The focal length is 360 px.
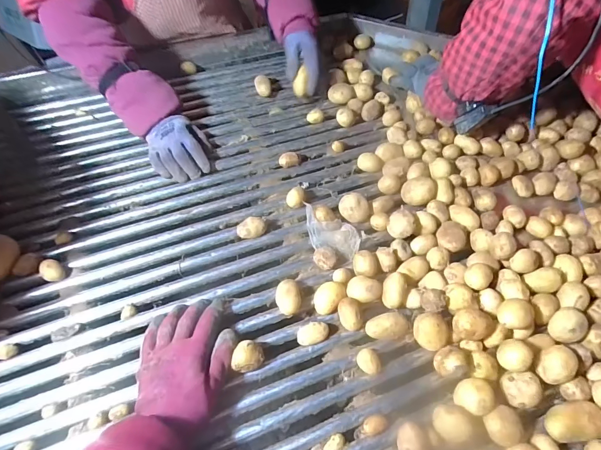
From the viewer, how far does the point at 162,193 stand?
0.63 metres

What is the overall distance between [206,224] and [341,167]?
25.8 cm

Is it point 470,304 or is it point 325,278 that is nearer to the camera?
point 470,304

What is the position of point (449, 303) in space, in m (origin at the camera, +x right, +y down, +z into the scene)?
(0.198, 0.103, 0.466)

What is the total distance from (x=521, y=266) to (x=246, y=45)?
2.335 ft

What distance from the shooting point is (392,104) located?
2.377 feet

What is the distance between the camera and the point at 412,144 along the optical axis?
2.119 feet

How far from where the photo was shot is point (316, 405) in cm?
43.3

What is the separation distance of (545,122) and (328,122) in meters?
0.41

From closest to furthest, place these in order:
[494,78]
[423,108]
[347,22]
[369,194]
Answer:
[494,78], [369,194], [423,108], [347,22]

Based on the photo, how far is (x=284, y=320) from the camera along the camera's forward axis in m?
0.50

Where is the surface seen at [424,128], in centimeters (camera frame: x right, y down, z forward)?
(23.6, -18.3, 67.0)

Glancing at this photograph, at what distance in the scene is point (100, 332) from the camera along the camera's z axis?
0.51m

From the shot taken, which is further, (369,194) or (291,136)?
(291,136)

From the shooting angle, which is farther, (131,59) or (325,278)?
(131,59)

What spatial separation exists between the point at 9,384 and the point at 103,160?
0.37 m

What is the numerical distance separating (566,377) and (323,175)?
445 mm

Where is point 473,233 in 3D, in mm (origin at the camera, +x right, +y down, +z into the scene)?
(263, 12, 533)

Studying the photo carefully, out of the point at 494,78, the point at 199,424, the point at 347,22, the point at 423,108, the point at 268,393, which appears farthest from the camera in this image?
the point at 347,22

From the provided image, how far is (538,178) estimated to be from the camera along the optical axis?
60.1 cm

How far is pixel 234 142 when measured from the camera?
2.264 feet

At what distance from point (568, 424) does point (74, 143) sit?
2.904 ft

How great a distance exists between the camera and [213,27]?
0.76 meters
